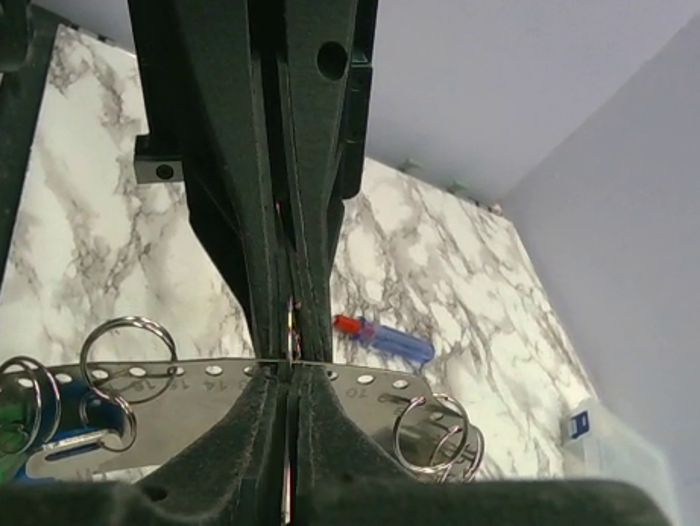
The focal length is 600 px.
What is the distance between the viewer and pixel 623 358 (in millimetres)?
789

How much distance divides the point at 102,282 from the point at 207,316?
0.285 feet

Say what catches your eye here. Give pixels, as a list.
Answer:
- keyring (400,434)

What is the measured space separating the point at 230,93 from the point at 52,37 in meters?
0.56

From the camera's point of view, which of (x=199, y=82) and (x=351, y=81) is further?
(x=351, y=81)

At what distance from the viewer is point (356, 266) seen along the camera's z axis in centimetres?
65.1

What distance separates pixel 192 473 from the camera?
0.255 ft

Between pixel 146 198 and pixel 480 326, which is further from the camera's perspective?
pixel 480 326

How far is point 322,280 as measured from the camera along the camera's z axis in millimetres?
152

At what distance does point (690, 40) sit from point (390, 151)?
16.62 inches

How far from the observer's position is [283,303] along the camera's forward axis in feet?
0.50

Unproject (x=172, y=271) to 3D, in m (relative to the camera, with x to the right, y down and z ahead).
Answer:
(-0.149, 0.007, 0.493)

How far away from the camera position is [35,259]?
1.388 ft

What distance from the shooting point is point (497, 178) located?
3.277 ft

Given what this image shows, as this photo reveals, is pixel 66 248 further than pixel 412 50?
No

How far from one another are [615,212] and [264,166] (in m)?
0.81

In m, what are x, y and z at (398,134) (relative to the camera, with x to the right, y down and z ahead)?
(0.070, -0.187, 0.890)

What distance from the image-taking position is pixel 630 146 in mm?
865
